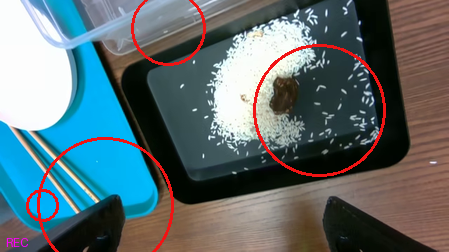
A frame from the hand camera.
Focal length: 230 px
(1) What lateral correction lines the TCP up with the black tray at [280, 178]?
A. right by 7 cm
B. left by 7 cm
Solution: A
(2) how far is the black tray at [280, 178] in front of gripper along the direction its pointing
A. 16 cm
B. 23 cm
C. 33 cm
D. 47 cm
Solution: A
